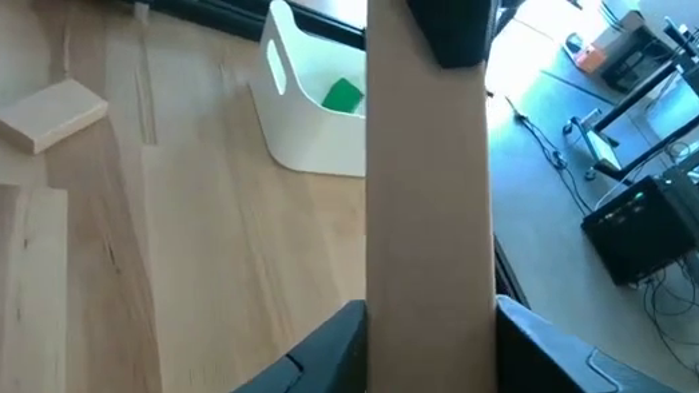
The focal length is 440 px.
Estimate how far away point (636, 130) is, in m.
3.866
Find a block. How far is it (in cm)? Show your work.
Position in the image: (64, 107)
Edges: (39, 91), (59, 140)
Size in the image = sqrt((59 - 39)^2 + (140 - 91)^2) = 53 px
Real size ≈ 3.7 cm
Distance = focal length * real size / size in the image = 440 * 3.7 / 53 = 30.7 cm
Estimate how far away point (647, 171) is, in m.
3.278
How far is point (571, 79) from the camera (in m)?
4.474
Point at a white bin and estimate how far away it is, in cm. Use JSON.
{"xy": [314, 134], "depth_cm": 36.5}
